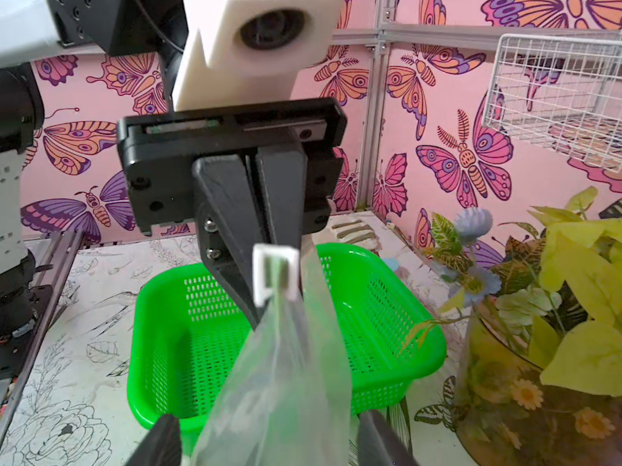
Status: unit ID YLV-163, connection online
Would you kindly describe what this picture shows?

A robot gripper holds the top of a clear plastic bag in front of a green basket, with a leafy plant to the right and butterfly-patterned pink walls behind.

If I'm looking through this camera, how far away is the plant at (609, 327)?

10.9 inches

distance camera pixel (127, 90)

29.7 inches

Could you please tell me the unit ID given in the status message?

YLV-163

Tell me how far it is between pixel (261, 124) and the plant at (609, 327).

10.5 inches

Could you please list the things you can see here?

Robot arm, plastic bag, green basket, plant, white wire rack

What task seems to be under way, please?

Handling a clear plastic bag

